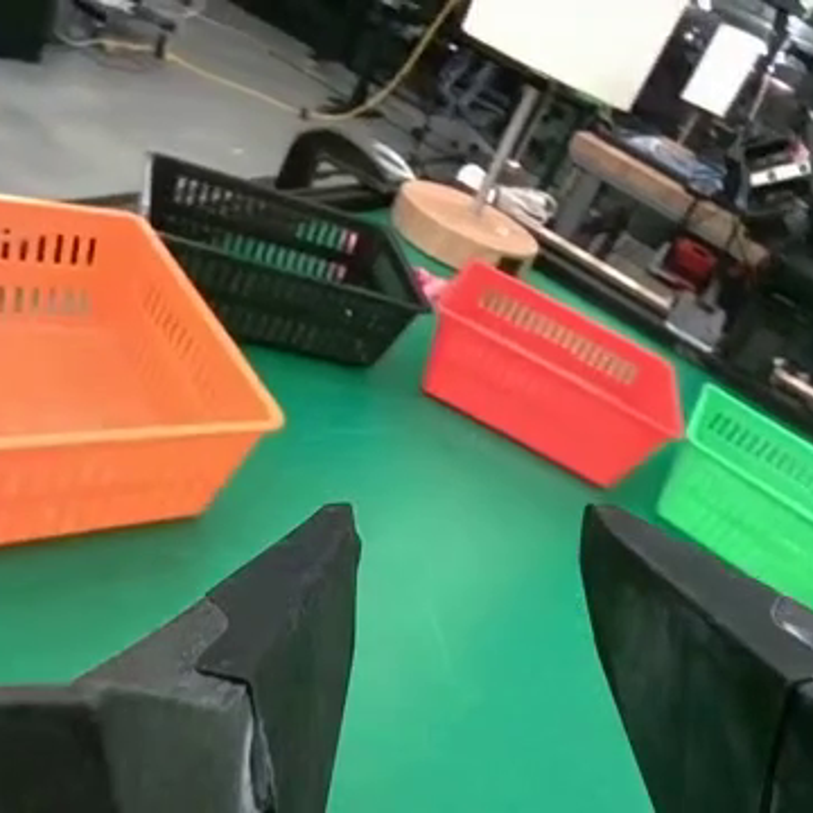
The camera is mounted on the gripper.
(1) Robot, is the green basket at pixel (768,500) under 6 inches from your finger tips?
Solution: No.
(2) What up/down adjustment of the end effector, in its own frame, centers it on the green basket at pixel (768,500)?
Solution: Down: 5.1 inches.
